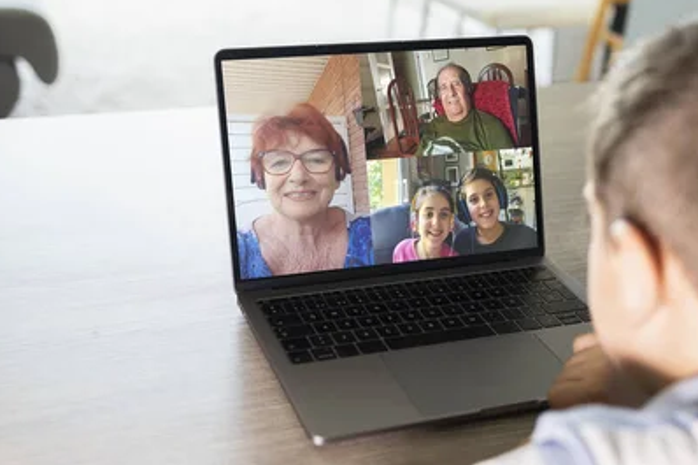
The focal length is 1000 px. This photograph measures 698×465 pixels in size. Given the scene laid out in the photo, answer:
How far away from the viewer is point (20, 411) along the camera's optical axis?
0.69m

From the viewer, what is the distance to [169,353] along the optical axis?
0.77 meters

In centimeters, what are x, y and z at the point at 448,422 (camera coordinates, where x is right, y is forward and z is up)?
(7, 71, -14)

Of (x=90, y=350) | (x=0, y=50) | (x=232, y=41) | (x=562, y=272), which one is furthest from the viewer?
(x=232, y=41)

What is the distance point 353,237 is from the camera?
0.88 m

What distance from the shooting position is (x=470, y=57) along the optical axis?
0.93 m

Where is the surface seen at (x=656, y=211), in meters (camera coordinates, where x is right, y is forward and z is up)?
(0.15, 0.50, 0.01)

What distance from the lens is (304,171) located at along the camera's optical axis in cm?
87

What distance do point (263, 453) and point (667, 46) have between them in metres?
0.36

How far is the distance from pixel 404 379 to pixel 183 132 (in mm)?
584

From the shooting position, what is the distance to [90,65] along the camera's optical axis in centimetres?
341

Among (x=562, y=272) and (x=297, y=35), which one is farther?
(x=297, y=35)

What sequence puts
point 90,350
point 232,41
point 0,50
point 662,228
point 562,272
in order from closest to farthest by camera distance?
point 662,228
point 90,350
point 562,272
point 0,50
point 232,41

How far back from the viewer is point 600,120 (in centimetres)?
55

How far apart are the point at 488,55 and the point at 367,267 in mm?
234

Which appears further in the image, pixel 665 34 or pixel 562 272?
pixel 562 272

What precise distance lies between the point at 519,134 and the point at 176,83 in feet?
8.20

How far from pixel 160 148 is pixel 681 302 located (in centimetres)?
78

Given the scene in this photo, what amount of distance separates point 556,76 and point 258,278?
2.73 metres

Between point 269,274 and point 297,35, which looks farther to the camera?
point 297,35

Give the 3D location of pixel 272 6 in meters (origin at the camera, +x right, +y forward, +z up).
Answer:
(-0.32, 4.22, 0.96)

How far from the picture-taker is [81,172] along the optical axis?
1091 millimetres

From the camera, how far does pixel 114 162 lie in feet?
3.69
